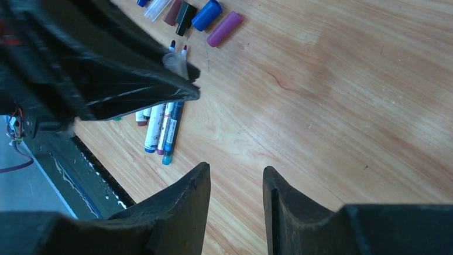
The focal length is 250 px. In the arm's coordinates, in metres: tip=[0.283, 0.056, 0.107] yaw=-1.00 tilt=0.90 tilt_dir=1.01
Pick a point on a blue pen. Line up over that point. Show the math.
Blue pen: pixel (172, 127)
Spot straight below the gripper: (289, 150)
Error right in the picture: about -0.141 m
Error up in the picture: about 0.019 m
Picture right, in the arm's axes = (cos(yaw), sin(yaw)) = (cos(-1.00), sin(-1.00)) = (0.540, -0.841)
Picture up, in the arm's axes = (-sin(yaw), cos(yaw)) = (0.841, 0.540)
Move = error right * picture right + error up * picture up = -0.141 * (0.540, -0.841) + 0.019 * (0.841, 0.540) = (-0.060, 0.129) m
Target = tip + move = (0.283, 0.056) + (-0.060, 0.129) = (0.223, 0.185) m
Distance to move = sqrt((-0.060)^2 + 0.129^2) = 0.142 m
Lined up to begin with (within 0.02 m)? 0.142 >= 0.02, so no
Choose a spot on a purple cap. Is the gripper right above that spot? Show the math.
Purple cap: pixel (233, 20)
Spot straight below the gripper: (289, 150)
Error right in the picture: about -0.052 m
Error up in the picture: about 0.123 m
Picture right, in the arm's axes = (cos(yaw), sin(yaw)) = (cos(-1.00), sin(-1.00)) = (0.540, -0.841)
Picture up, in the arm's axes = (-sin(yaw), cos(yaw)) = (0.841, 0.540)
Move = error right * picture right + error up * picture up = -0.052 * (0.540, -0.841) + 0.123 * (0.841, 0.540) = (0.075, 0.110) m
Target = tip + move = (0.283, 0.056) + (0.075, 0.110) = (0.358, 0.166) m
Distance to move = sqrt(0.075^2 + 0.110^2) = 0.133 m
Lined up (within 0.02 m)? 0.133 >= 0.02, so no
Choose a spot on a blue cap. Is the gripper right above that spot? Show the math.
Blue cap: pixel (210, 11)
Spot straight below the gripper: (289, 150)
Error right in the picture: about -0.076 m
Error up in the picture: about 0.134 m
Picture right, in the arm's axes = (cos(yaw), sin(yaw)) = (cos(-1.00), sin(-1.00)) = (0.540, -0.841)
Picture up, in the arm's axes = (-sin(yaw), cos(yaw)) = (0.841, 0.540)
Move = error right * picture right + error up * picture up = -0.076 * (0.540, -0.841) + 0.134 * (0.841, 0.540) = (0.072, 0.136) m
Target = tip + move = (0.283, 0.056) + (0.072, 0.136) = (0.355, 0.192) m
Distance to move = sqrt(0.072^2 + 0.136^2) = 0.154 m
Lined up (within 0.02 m)? 0.154 >= 0.02, so no
